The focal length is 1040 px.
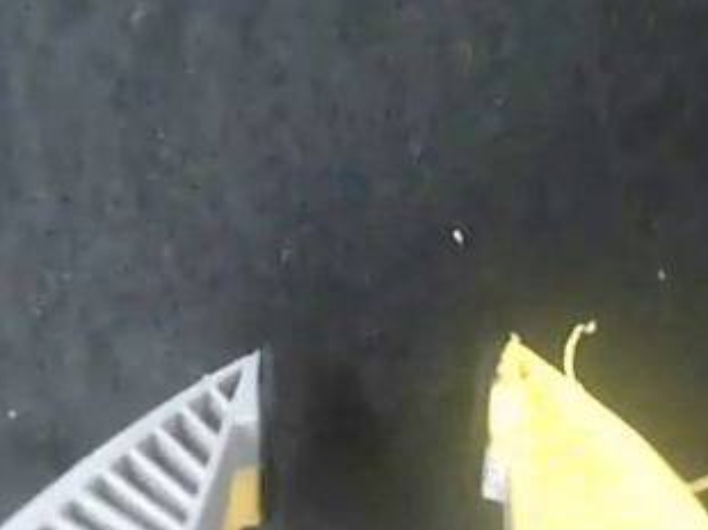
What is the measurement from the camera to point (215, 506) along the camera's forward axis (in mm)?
104

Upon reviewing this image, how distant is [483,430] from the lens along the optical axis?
0.13 meters

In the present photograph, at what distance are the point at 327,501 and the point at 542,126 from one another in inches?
2.13

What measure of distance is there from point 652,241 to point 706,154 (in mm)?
13

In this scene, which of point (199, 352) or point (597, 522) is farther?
point (199, 352)

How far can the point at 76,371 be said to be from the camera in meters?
0.13

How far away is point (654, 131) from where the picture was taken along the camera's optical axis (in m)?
0.13

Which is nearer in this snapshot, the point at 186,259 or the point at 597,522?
the point at 597,522

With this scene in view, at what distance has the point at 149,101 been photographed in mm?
129

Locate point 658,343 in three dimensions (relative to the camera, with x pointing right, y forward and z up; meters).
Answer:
(0.038, 0.130, -0.010)

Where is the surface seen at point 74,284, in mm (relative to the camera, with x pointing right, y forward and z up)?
(-35, 130, -2)

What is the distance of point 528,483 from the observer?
0.10 metres

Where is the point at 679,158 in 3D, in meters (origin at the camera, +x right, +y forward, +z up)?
(0.040, 0.128, 0.013)

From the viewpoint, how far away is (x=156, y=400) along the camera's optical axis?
13.0 cm

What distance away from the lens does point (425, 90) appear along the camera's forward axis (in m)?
0.13

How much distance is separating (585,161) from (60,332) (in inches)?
2.70

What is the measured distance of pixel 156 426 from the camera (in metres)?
0.11

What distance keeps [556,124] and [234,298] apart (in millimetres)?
46

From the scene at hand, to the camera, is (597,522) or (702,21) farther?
(702,21)

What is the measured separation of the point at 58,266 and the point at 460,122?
2.09 inches
